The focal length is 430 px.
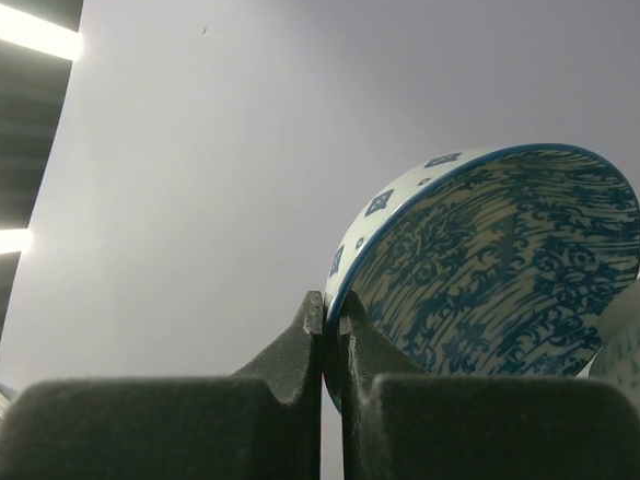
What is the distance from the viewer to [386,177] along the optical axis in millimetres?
472

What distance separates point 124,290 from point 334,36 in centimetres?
47.6

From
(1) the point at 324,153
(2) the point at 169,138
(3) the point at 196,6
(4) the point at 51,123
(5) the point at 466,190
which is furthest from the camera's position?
(4) the point at 51,123

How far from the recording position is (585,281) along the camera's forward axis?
0.168m

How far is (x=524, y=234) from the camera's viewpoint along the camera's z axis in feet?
0.548

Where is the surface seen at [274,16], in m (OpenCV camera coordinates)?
(-0.053, -0.258, 0.504)

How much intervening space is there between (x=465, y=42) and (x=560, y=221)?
32.4 cm

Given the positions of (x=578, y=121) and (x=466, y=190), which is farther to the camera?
(x=578, y=121)

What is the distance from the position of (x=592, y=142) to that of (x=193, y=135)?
1.511 feet

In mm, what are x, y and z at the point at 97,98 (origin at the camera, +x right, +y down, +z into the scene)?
(-324, -205, 639)

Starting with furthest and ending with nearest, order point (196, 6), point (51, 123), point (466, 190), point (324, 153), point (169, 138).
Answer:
point (51, 123), point (169, 138), point (196, 6), point (324, 153), point (466, 190)

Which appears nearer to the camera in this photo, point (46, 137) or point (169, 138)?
point (169, 138)

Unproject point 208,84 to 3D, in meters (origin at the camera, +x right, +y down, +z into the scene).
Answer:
(-0.141, -0.197, 0.554)

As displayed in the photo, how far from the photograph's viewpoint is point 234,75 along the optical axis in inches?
21.13

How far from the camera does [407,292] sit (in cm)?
16.8

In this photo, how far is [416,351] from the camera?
0.172 meters

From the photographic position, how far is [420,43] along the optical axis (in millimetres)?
440

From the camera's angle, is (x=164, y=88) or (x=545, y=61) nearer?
(x=545, y=61)

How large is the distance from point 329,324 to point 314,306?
12 mm

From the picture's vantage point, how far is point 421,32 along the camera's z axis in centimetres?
43.8

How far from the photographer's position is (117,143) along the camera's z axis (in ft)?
2.078

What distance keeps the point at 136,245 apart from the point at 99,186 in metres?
0.110
